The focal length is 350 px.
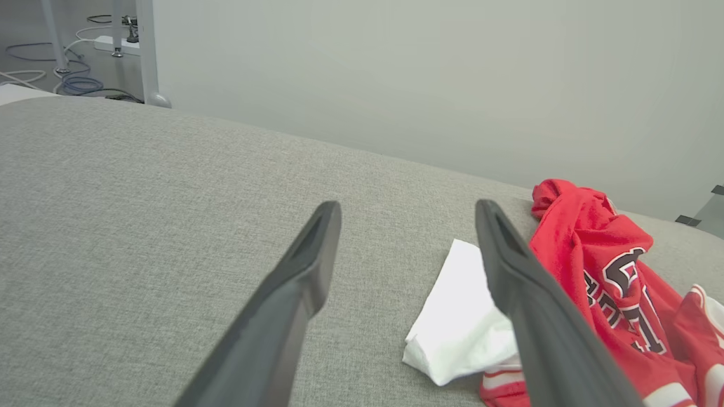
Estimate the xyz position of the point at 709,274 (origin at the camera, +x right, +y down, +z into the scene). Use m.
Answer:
(0.437, 0.092, 0.385)

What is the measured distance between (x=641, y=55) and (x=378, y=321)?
645mm

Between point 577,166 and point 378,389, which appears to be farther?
point 577,166

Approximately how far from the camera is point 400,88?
2.006 ft

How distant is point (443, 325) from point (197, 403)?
0.190 m

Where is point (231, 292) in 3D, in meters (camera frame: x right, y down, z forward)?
(-0.082, 0.056, 0.228)

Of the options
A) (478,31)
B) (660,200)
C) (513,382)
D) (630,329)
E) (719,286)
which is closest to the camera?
(513,382)

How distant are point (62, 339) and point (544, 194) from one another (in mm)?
411

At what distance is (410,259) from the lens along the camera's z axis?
281mm

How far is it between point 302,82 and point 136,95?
82.9cm

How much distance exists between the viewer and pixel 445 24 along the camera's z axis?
54.0cm

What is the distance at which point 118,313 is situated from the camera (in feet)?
0.666

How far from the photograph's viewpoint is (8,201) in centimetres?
25.1

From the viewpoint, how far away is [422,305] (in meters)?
0.247

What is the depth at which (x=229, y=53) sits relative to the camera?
61.5 centimetres

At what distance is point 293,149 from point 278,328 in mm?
343

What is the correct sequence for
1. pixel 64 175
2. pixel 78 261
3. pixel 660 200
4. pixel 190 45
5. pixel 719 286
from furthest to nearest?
pixel 660 200
pixel 190 45
pixel 719 286
pixel 64 175
pixel 78 261

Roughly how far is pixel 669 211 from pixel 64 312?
995mm

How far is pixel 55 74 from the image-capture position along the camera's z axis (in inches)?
45.37

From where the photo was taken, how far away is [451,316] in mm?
232

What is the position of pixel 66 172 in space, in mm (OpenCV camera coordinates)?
(-234, -24, 285)

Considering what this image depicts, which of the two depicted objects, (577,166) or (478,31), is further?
(577,166)

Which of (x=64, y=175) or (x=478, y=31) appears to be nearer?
(x=64, y=175)
